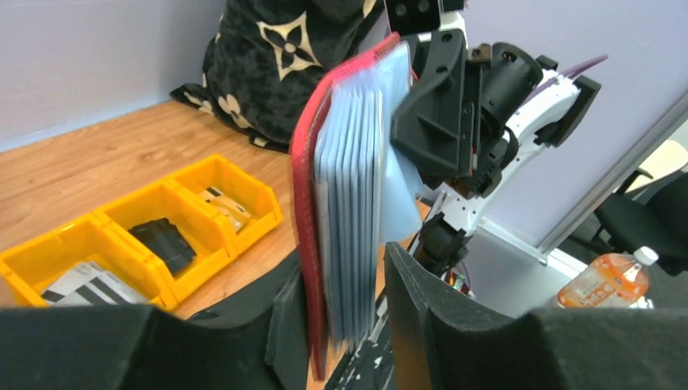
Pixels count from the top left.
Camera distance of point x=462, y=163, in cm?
about 23.2 cm

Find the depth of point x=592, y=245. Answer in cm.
about 233.6 cm

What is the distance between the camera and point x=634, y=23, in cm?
about 62.2 cm

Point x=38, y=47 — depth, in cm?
about 61.1 cm

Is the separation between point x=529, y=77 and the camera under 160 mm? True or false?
false

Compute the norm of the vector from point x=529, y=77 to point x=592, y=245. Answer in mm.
about 2546 mm

